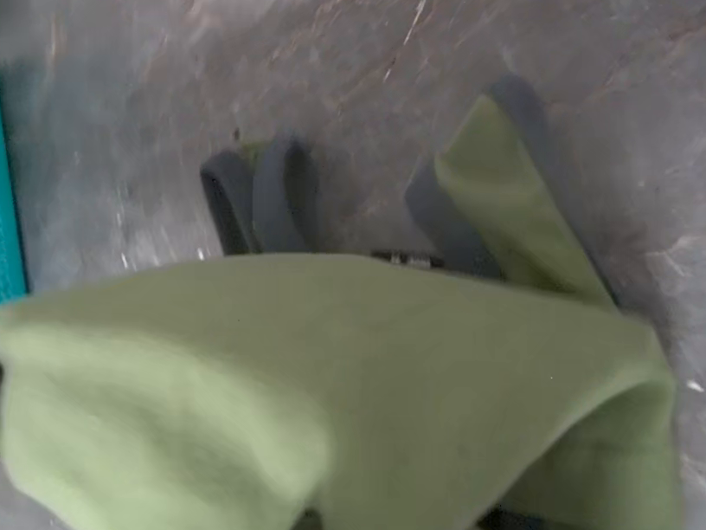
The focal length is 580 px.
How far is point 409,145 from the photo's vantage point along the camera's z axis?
0.762 ft

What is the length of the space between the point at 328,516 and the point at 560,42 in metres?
0.166

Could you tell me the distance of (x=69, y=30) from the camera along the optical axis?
0.374m

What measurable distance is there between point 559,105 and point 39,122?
361 millimetres

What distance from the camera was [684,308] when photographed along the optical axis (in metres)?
0.180

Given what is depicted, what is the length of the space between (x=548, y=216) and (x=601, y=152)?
0.026 meters

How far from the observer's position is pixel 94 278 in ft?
1.231

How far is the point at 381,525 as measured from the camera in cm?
8.9

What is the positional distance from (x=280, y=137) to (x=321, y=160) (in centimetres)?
2.7

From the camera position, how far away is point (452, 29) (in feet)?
0.709

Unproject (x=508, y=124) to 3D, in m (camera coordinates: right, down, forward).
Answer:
(0.054, -0.047, 0.202)

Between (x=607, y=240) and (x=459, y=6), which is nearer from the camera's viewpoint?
(x=607, y=240)

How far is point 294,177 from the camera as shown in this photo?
10.59 inches

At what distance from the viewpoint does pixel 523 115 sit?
0.203 m

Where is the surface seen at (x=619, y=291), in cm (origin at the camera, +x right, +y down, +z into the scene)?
(8.7, 0.7, 19.1)

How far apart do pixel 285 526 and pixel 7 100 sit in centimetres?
44.2

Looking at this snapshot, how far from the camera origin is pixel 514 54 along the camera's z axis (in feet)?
0.667

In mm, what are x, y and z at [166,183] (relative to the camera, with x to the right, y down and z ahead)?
(-105, -44, 325)

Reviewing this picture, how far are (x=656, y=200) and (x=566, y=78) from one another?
1.89 inches
